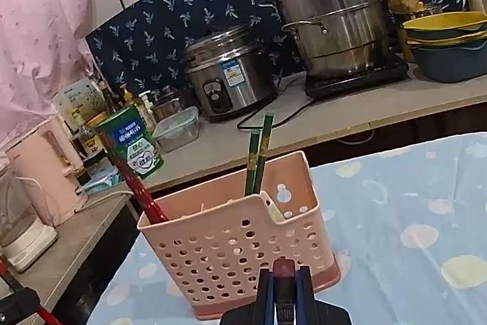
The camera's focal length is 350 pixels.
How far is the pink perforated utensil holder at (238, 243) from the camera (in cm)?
37.7
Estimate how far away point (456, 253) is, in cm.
35.9
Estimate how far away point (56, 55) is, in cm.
101.8
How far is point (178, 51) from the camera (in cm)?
121.8
